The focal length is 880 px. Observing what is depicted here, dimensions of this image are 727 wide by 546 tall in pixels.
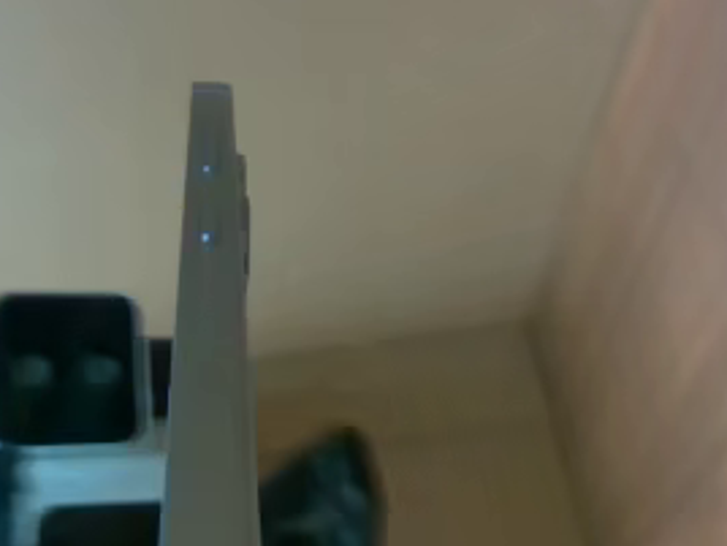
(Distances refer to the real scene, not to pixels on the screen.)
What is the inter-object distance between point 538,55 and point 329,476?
50.1 cm

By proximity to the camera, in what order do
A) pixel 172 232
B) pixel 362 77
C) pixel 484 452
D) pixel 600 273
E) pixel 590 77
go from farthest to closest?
pixel 484 452 > pixel 600 273 > pixel 172 232 > pixel 590 77 > pixel 362 77

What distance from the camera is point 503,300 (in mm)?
891

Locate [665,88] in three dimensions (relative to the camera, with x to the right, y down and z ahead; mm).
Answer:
(184, -115, 594)

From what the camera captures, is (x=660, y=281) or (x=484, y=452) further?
(x=484, y=452)

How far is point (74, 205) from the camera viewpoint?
62.8 cm

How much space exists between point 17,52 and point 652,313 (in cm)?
46.8

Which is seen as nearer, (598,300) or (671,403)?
(671,403)

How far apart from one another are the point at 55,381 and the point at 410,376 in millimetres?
711

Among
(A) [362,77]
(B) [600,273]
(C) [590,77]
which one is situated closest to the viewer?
(A) [362,77]

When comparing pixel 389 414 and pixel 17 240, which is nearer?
pixel 17 240

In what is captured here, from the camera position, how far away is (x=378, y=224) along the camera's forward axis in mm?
735

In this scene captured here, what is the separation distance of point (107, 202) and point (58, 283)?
0.114 metres

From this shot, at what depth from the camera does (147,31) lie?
0.511 m

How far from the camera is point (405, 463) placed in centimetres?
87.9

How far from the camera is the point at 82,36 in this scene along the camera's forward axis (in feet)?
1.650

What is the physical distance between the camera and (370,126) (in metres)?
0.629

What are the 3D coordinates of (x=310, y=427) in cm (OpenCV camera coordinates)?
(-5.5, 15.6, 88.6)

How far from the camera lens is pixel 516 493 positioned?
2.844 ft

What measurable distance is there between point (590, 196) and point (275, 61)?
0.316m

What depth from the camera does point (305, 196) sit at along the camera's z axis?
26.95 inches

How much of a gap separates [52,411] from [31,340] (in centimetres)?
2.1

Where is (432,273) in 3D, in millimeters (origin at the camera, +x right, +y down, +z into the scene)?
(59, 1, 823)
